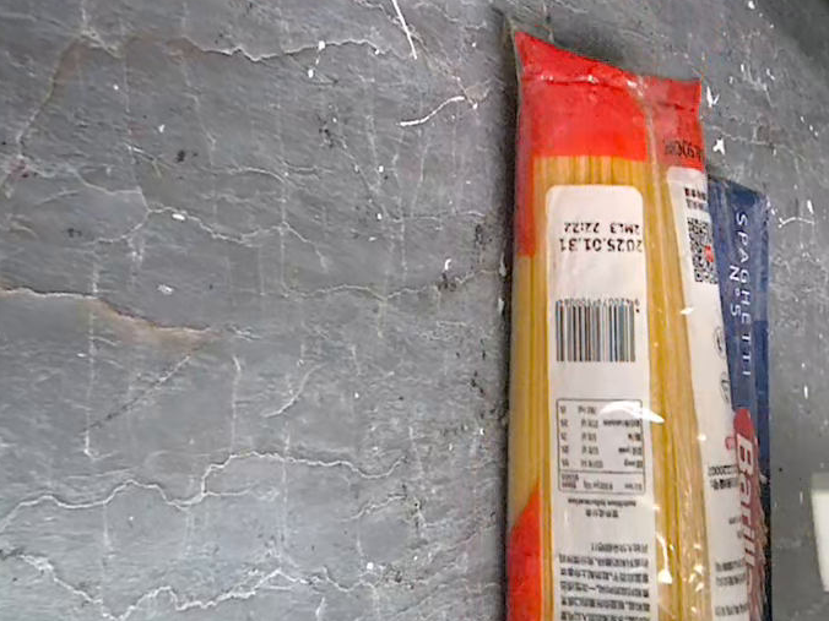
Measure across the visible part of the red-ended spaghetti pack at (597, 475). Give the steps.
True size ≈ 9.1 cm
Opposite edges: (509, 475), (747, 475)
Size in the image = 747 - 509 = 238 px
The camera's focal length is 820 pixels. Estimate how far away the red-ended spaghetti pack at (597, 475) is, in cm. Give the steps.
Distance from the camera = focal length × true size / size in the image = 820 × 9.1 / 238 = 31.4 cm
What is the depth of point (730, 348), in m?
0.35
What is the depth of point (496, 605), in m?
0.30
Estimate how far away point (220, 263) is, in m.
0.23
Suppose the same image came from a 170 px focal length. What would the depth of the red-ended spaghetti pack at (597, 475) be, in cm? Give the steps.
Distance from the camera = focal length × true size / size in the image = 170 × 9.1 / 238 = 6.5 cm
